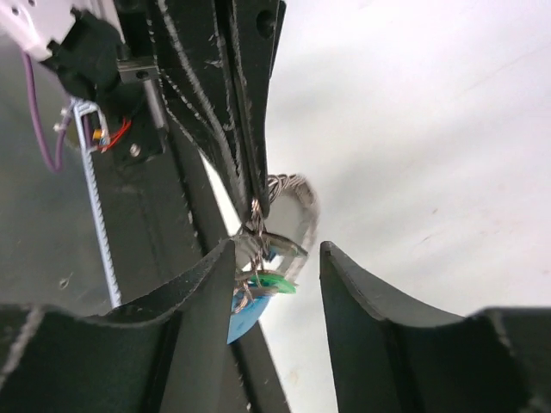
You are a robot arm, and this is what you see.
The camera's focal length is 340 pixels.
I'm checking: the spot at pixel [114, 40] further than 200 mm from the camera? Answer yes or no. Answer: yes
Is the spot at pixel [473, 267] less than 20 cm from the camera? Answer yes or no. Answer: no
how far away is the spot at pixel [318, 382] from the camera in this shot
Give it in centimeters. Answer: Maybe 36.8 cm.
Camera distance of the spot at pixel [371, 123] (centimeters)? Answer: Roughly 45.0 cm.
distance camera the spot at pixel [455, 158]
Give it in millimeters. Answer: Somewhere near 422 mm.
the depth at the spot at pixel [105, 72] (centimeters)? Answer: Depth: 40.2 cm.
